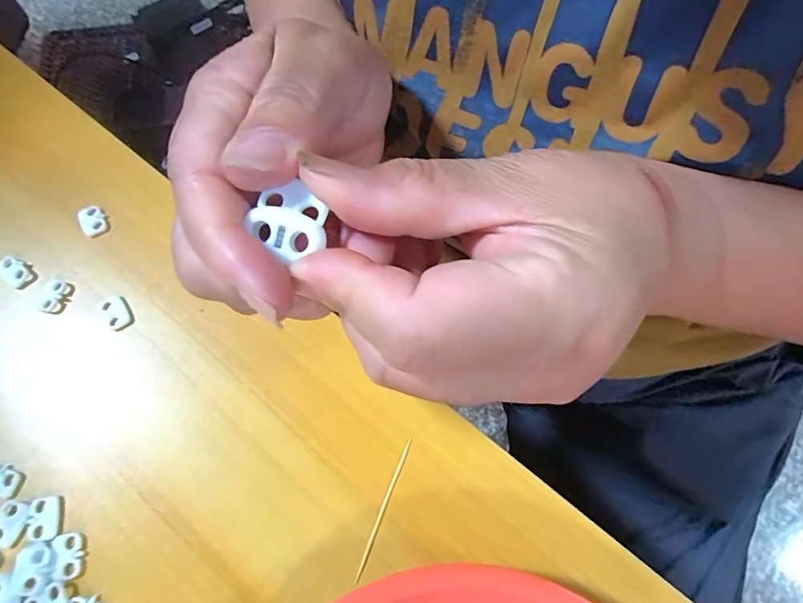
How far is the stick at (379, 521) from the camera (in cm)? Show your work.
Edges: (409, 439), (354, 585)
True size ≈ 7.0 cm
Size in pixels = √((409 − 354)² + (585 − 439)²) = 156 px
Focal length ≈ 470 px
Distance from the camera = focal length × true size / size in pixels = 470 × 7.0 / 156 = 21.1 cm
